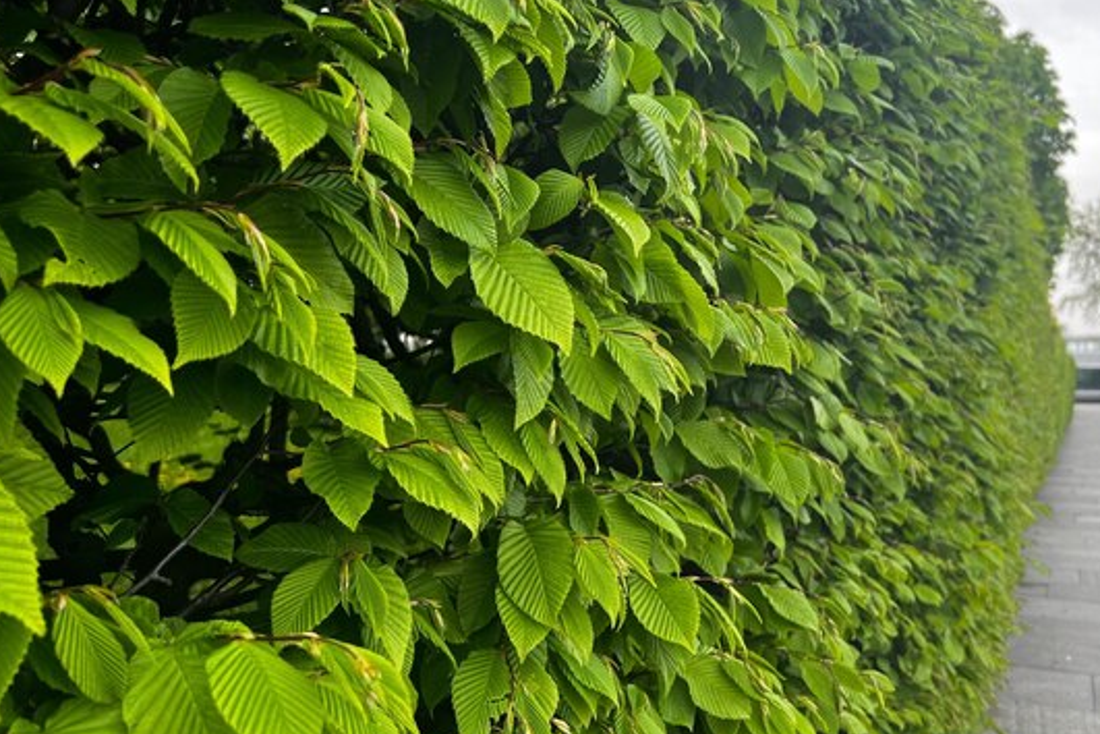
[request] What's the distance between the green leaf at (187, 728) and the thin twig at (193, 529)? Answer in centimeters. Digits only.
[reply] 10.9
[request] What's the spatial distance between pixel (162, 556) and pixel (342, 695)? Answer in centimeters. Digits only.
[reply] 12.8
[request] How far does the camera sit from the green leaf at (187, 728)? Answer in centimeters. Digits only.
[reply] 55.9
